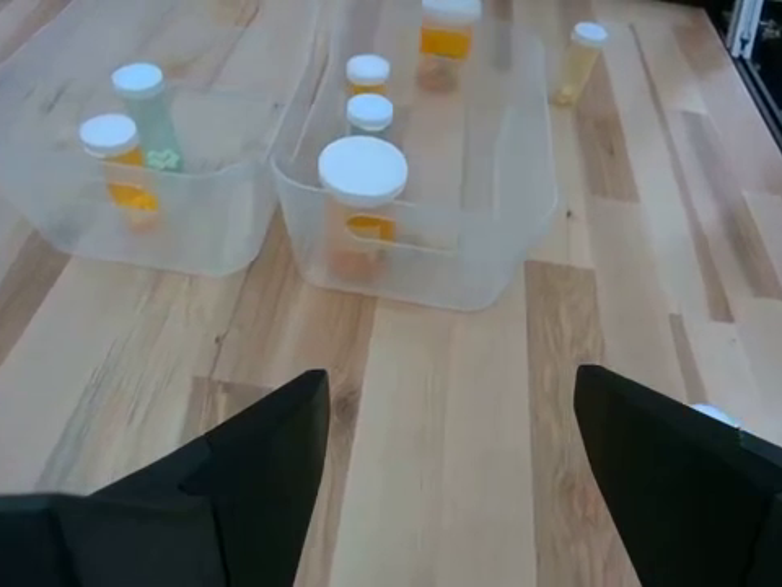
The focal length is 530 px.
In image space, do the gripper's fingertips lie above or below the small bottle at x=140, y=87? below
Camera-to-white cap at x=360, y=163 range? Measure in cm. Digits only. 26.8
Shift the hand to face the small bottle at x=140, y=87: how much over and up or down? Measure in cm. left 15.7, up 6.7
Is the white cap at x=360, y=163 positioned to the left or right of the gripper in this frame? left
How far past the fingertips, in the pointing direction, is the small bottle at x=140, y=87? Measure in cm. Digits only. 21.9
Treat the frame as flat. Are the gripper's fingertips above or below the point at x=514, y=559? above
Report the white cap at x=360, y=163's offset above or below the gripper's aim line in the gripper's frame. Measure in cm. up 2.8
